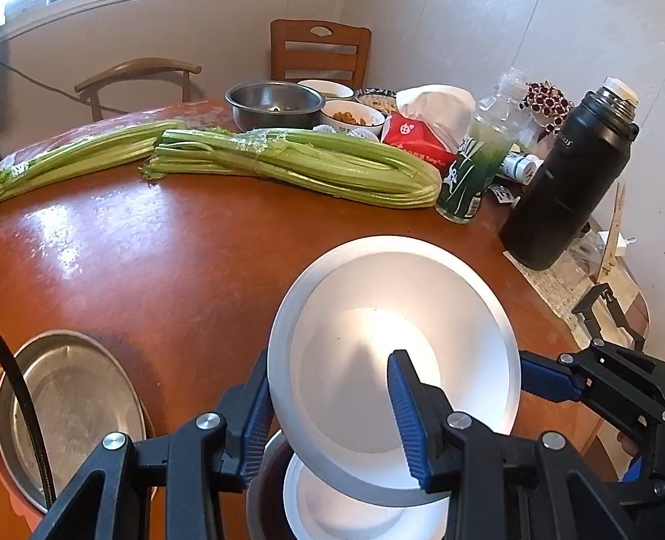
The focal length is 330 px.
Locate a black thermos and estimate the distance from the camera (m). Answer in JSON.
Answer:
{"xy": [573, 181], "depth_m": 0.308}

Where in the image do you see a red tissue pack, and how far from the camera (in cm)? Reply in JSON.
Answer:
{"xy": [420, 138], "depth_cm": 44.3}

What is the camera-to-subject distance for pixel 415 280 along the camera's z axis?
15.0cm

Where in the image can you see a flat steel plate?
[71,403]

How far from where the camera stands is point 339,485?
0.09m

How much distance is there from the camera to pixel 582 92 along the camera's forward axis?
0.53m

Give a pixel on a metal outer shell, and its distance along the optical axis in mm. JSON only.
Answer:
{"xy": [272, 515], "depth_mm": 148}

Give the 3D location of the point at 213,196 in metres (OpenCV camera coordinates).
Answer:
(-0.149, -0.092, 0.379)

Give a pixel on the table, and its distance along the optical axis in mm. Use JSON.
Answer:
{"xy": [155, 265], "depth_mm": 296}

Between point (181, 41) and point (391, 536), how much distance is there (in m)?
1.41

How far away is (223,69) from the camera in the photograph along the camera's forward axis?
1.08 meters

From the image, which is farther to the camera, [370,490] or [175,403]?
[175,403]

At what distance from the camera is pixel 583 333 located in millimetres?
348

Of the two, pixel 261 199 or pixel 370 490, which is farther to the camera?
pixel 261 199

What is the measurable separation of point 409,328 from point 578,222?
13.80 inches

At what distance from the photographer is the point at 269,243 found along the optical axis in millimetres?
346

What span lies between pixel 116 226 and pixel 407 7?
116.3 cm

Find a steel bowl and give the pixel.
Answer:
(274, 104)

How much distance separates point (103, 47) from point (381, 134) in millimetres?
1108

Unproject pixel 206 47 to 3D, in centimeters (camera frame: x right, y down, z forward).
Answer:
(-49.1, -86.4, 97.0)

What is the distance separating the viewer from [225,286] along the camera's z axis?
299mm

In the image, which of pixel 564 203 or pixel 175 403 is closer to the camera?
pixel 175 403

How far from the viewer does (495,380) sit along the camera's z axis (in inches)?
5.01
